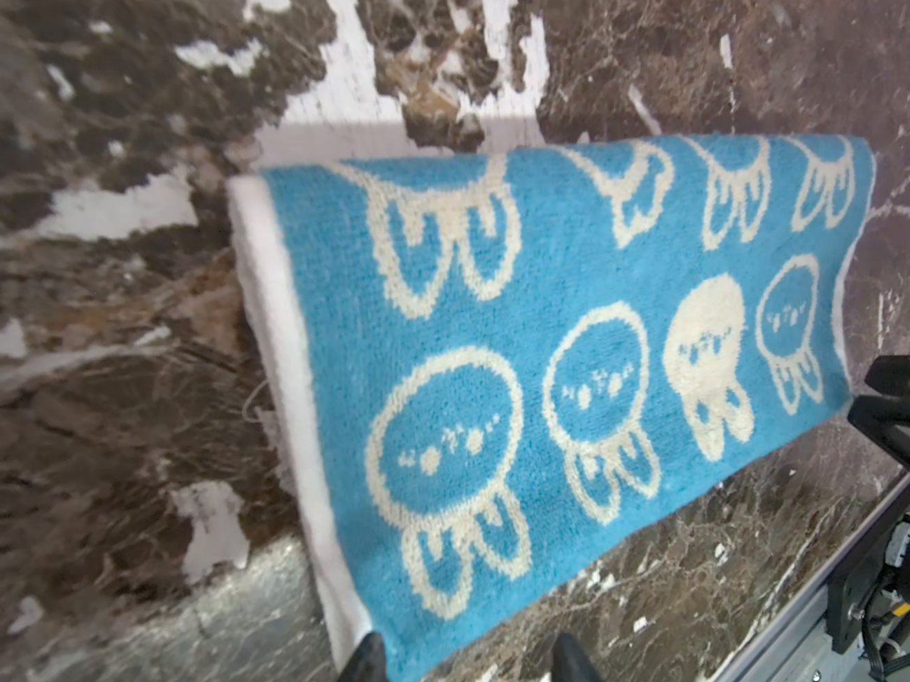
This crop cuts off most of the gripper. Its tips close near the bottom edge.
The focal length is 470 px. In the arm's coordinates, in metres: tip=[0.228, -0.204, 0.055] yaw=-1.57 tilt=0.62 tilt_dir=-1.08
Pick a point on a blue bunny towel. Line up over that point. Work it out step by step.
Blue bunny towel: pixel (550, 330)
Where the gripper would land: (396, 584)
Offset right in the image ≈ 0.049 m
Offset up in the image ≈ 0.059 m
Image right, in the arm's axes = (cos(yaw), sin(yaw)) = (cos(-1.57), sin(-1.57)) = (0.001, -1.000)
Image up, in the arm's axes = (-sin(yaw), cos(yaw)) = (1.000, 0.001)
Move = offset right * image right + offset up * image up = 0.049 * (0.001, -1.000) + 0.059 * (1.000, 0.001) = (0.059, -0.049) m
New position = tip + move = (0.228, -0.204) + (0.059, -0.049) = (0.287, -0.253) m
Length of the move = sqrt(0.059^2 + (-0.049)^2) = 0.077 m
Already lined up (within 0.02 m)? 0.077 >= 0.02, so no
